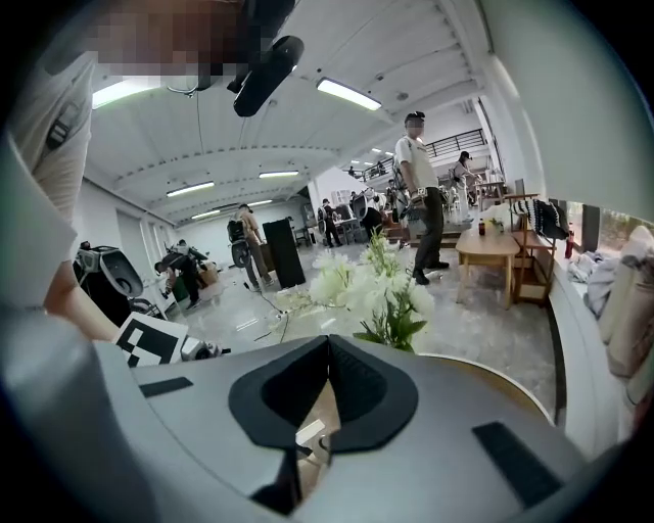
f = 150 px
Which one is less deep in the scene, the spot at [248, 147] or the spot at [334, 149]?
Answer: The spot at [248, 147]
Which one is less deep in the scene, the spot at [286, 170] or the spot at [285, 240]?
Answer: The spot at [285, 240]
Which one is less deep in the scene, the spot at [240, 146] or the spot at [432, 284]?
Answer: The spot at [432, 284]
